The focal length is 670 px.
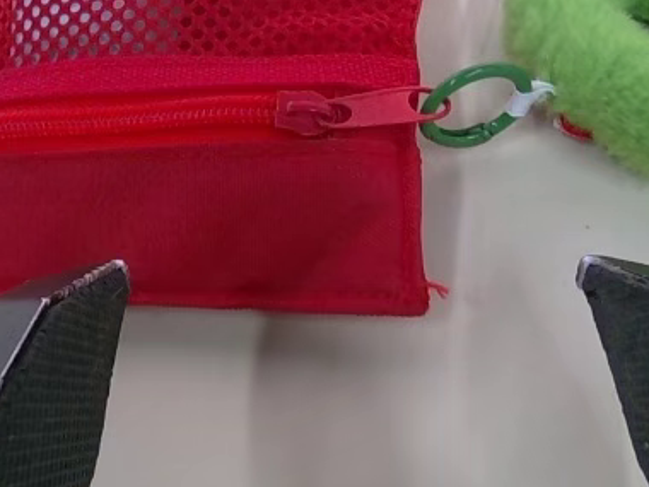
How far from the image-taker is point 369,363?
12.1 cm

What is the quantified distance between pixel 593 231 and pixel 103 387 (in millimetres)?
90

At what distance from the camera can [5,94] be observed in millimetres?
142

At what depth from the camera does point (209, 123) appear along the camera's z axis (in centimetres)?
13.3

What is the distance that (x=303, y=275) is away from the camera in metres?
0.129

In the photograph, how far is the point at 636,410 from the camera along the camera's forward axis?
0.292ft

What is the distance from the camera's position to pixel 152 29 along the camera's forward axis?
14.6 centimetres

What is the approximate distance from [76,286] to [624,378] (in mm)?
74

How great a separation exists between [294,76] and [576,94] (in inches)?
2.18

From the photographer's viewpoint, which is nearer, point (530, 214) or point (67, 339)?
point (67, 339)

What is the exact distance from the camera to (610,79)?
5.09 inches

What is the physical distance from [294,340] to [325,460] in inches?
0.88

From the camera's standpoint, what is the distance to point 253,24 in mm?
145

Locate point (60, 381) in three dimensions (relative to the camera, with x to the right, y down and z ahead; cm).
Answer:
(-2.9, 1.5, 7.2)

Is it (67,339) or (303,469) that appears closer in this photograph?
(67,339)

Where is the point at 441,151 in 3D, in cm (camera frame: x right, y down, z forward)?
(2.4, -1.9, 14.0)

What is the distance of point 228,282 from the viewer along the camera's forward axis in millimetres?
131

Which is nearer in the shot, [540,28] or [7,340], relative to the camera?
[7,340]

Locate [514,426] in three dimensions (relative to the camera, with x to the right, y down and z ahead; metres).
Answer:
(0.031, 0.030, 0.112)

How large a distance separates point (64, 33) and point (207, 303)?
0.240 ft

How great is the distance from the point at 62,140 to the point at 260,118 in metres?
0.044
